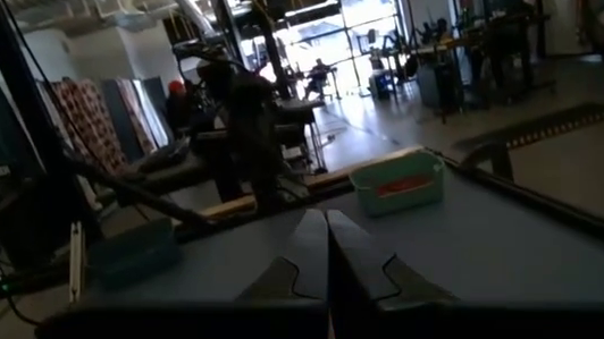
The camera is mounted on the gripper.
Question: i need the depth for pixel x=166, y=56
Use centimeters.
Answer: It's 473.1 cm away.

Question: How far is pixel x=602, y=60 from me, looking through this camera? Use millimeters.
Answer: The camera is 4617 mm from pixel x=602, y=60.

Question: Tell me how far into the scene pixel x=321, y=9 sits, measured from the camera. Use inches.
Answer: That's 189.5 in.

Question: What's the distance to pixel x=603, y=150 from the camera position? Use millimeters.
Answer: Estimated at 2541 mm.

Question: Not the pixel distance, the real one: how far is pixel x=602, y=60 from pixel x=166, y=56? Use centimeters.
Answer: My estimate is 553.0 cm.

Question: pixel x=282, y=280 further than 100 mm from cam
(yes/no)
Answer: no

